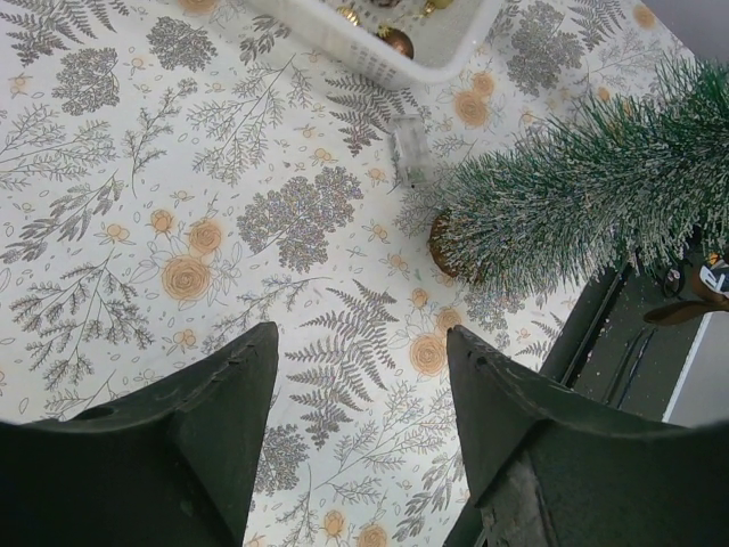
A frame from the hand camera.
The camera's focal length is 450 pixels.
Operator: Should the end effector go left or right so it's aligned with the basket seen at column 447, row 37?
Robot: right
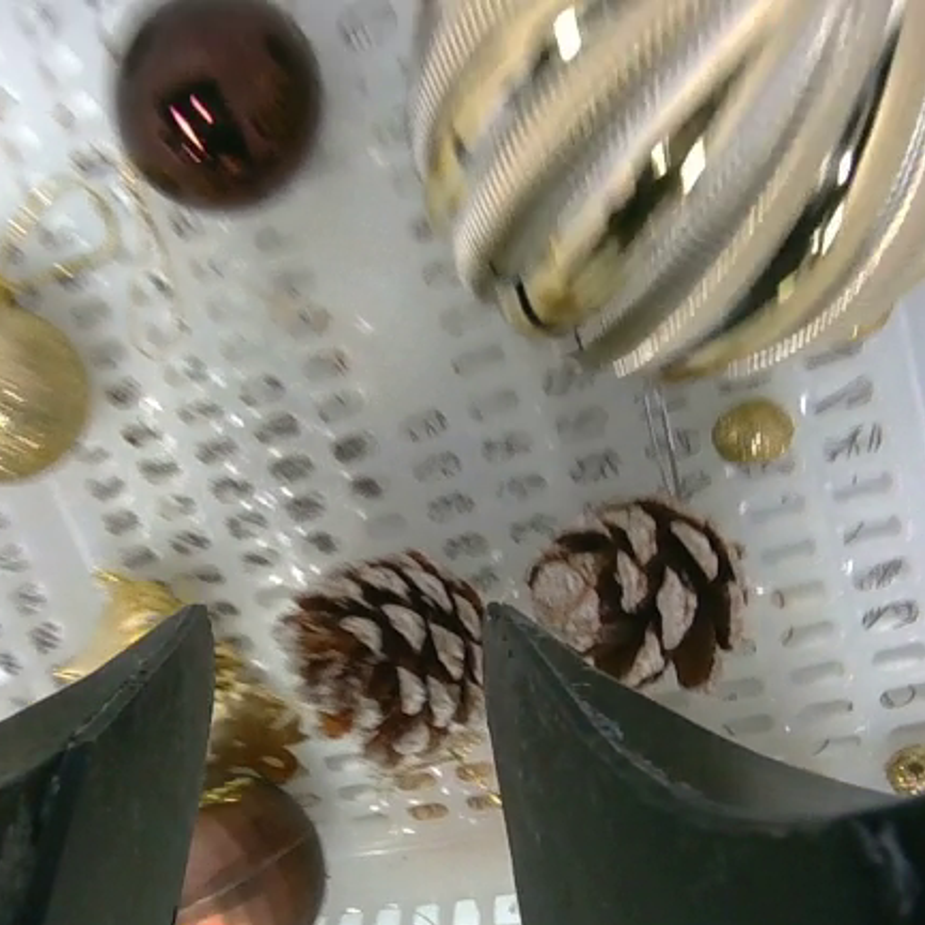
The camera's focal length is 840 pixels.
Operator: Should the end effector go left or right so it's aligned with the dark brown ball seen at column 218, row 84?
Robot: left
